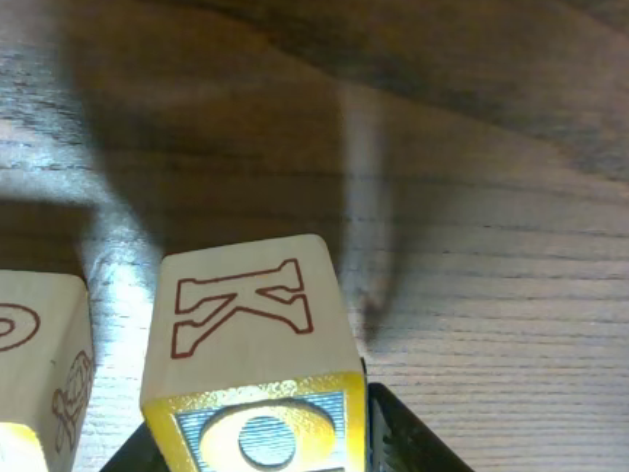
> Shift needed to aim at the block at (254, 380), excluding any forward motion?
Left by 0.001 m, up by 0.029 m.
